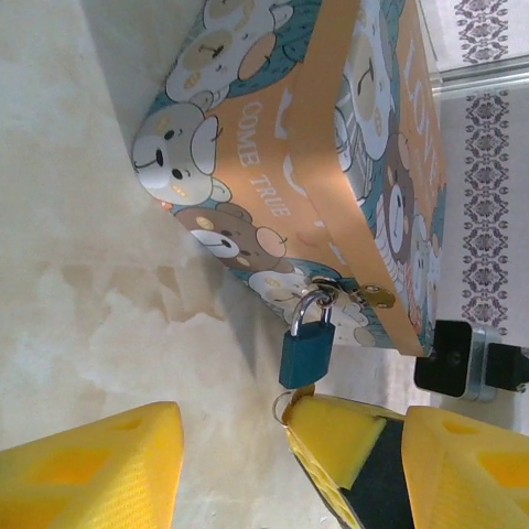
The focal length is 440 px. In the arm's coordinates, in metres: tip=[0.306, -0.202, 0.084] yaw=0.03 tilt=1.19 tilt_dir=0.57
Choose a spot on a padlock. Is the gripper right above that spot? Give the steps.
Padlock: at (305, 356)
Where the gripper would land: (71, 391)
Gap right in the picture ≈ 0.083 m
Gap up in the picture ≈ 0.001 m
Picture right, in the arm's axes = (cos(yaw), sin(yaw)) = (cos(0.03), sin(0.03)) = (1.000, 0.030)
Picture up, in the arm's axes = (-sin(yaw), cos(yaw)) = (-0.030, 1.000)
Move = gap right · picture right + gap up · picture up = 0.083 · (1.000, 0.030) + 0.001 · (-0.030, 1.000) = (0.083, 0.003) m
Goal = tip + move = (0.306, -0.202) + (0.083, 0.003) = (0.389, -0.199) m
Distance to move = √(0.083² + 0.003²) = 0.083 m
Lined up (within 0.02 m)? 0.083 ≥ 0.02, so no
